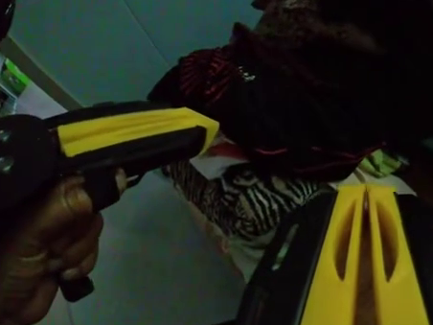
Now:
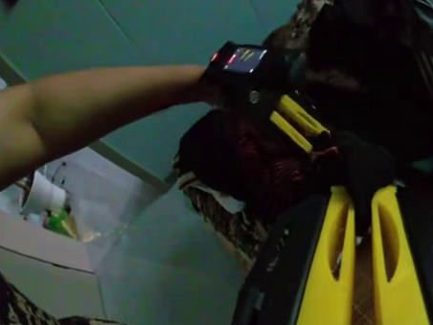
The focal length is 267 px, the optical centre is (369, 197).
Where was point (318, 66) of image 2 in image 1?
[329, 18]
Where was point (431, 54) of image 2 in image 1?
out of view
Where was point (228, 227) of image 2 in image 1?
[203, 197]
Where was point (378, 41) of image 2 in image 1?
[403, 0]
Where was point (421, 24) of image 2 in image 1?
out of view
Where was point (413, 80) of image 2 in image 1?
out of view
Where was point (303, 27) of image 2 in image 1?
out of view
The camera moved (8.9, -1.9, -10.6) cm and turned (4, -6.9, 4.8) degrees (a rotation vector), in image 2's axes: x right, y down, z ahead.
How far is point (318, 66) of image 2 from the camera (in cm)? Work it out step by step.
In image 1: (329, 18)
Lens distortion: too large to triangulate
Estimated depth ≈ 76.9 cm
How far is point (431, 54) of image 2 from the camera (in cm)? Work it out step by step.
In image 1: out of view, so can't triangulate
Estimated depth ≈ 69.9 cm
